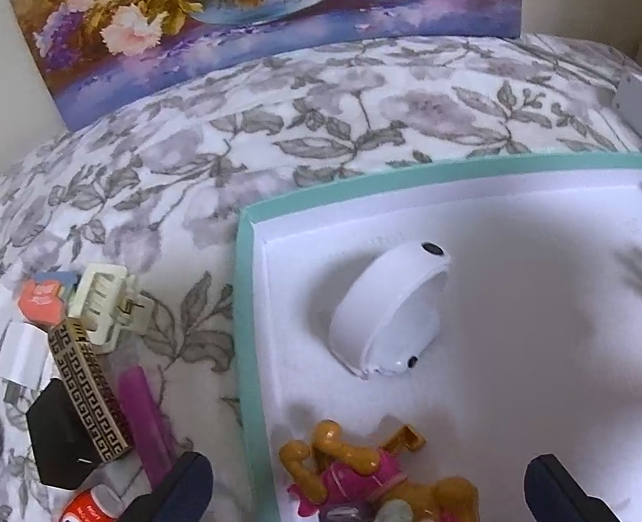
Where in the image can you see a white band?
[390,311]

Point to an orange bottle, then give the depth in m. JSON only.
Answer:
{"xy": [86, 514], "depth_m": 0.130}

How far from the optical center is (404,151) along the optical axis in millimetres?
248

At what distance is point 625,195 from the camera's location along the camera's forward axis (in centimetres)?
19.8

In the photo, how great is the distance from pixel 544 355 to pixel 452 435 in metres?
0.060

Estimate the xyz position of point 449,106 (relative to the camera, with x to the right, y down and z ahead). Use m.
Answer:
(0.097, -0.129, 0.274)

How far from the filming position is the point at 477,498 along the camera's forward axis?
0.328 feet

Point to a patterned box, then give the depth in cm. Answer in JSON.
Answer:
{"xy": [92, 397], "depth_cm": 16.2}

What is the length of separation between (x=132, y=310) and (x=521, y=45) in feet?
1.513

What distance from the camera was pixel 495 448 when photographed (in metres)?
0.132

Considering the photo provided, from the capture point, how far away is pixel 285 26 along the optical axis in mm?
366

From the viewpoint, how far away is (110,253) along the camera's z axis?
0.833ft

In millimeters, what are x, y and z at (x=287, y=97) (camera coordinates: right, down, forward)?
(-33, -148, 318)

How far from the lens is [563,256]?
0.179 m

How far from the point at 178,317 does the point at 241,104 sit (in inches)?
8.47

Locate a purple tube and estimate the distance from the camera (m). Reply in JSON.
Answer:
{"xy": [148, 422], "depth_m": 0.165}

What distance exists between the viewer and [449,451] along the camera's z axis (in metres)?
0.136

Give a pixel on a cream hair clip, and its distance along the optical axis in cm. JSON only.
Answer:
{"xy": [105, 305], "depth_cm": 19.6}

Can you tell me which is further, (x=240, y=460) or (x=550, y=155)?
(x=550, y=155)

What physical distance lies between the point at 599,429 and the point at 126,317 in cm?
25.7

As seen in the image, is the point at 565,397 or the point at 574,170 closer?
the point at 565,397

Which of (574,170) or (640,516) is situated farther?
(574,170)
